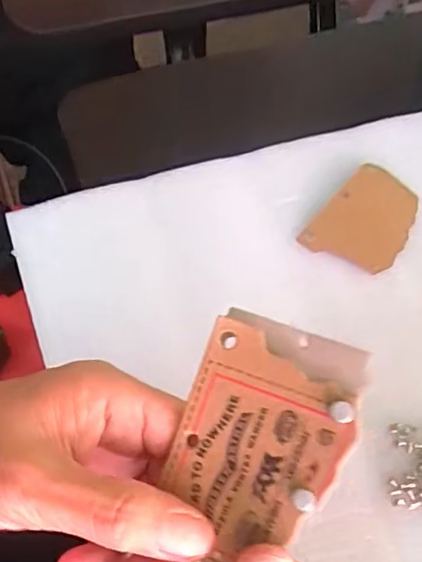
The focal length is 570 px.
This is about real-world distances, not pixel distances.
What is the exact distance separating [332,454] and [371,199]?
245mm

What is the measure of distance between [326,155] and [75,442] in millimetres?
291

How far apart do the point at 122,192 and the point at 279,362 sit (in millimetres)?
231

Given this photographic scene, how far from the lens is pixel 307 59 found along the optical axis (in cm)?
51.7

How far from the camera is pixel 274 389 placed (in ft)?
0.606

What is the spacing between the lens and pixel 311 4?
22.74 inches

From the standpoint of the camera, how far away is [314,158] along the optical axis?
1.345ft

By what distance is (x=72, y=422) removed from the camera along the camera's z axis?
0.591 ft

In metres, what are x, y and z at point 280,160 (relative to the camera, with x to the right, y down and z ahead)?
(0.044, -0.070, 0.406)

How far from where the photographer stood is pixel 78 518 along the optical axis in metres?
0.159

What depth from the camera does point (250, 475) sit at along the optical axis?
17.8 centimetres

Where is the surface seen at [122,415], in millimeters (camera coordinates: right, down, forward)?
(-30, 47, 188)

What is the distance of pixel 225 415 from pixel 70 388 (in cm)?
5.2

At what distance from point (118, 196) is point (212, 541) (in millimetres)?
260

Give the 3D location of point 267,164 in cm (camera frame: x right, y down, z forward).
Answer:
(3.5, -6.7, 40.4)

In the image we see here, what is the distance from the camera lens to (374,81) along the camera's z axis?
0.539 metres

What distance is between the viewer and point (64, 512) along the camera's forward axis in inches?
6.28
